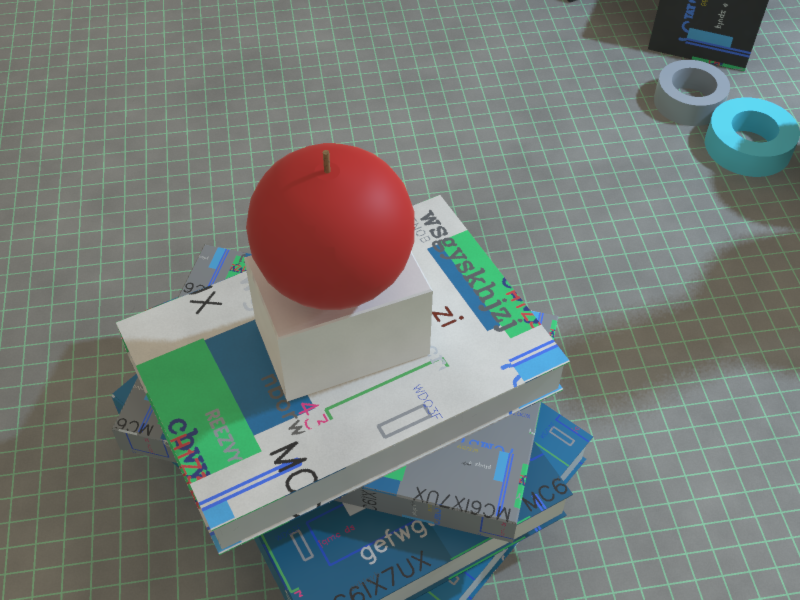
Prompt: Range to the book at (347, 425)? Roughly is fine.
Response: I'd say 0.46 m.

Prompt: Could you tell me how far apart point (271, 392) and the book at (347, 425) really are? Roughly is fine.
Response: Estimated: 0.04 m.

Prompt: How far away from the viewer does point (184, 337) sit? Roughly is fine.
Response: Point (184, 337) sits about 0.49 m away.

